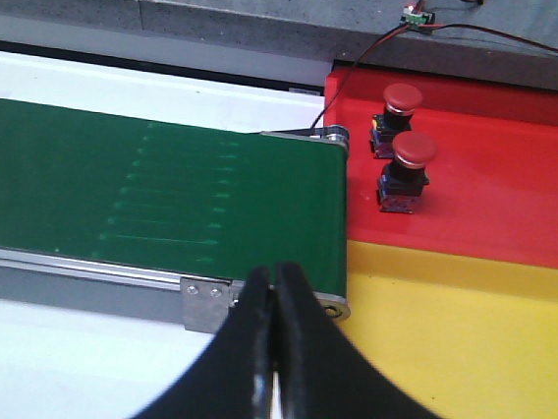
Input: For a 60 millimeters opening, is the round red button at column 414, row 148 narrow enough? Reply YES or NO.
Output: YES
Input: What distance is there between the round red button at column 414, row 148 and the red tray at column 505, row 197? Reply in plain English.
Output: About 140 millimeters, straight-line.
Input: Which lies at the greater depth: the red tray at column 505, row 197 or the round red button at column 414, row 148? Reply in plain English.
Output: The red tray is the more distant one.
